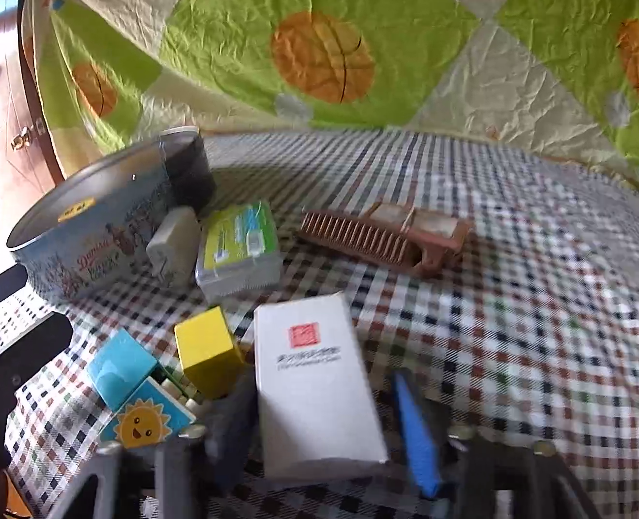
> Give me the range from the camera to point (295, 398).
93 millimeters
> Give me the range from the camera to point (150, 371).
102 millimeters
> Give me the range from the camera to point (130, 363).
104 millimeters
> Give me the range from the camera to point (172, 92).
463 millimeters
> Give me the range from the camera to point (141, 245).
211 millimeters
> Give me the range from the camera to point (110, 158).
355 millimeters
